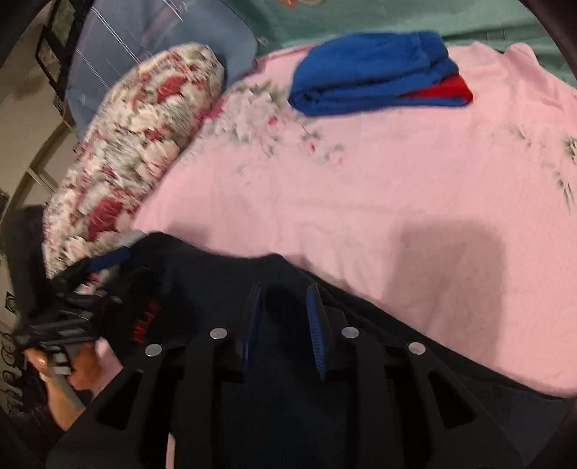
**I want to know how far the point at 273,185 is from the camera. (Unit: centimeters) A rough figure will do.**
21 cm from the camera.

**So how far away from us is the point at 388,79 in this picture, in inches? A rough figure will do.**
I'd say 6 in.

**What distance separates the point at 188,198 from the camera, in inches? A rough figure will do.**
That's 11 in.

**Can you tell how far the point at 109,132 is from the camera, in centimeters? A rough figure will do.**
The depth is 30 cm.

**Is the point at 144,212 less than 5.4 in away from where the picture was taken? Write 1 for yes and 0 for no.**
0

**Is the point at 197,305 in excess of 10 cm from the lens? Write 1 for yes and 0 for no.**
1

